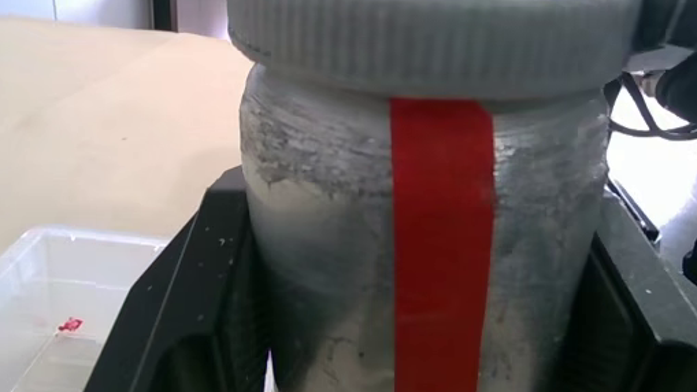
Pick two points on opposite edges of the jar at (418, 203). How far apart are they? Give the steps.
Real size: about 4.2 cm
Edge pixels: (249, 203), (600, 203)
Size in pixels = 600 - 249 = 351 px
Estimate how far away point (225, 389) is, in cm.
6.1
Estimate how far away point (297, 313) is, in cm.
6.6
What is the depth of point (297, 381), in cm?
7.2
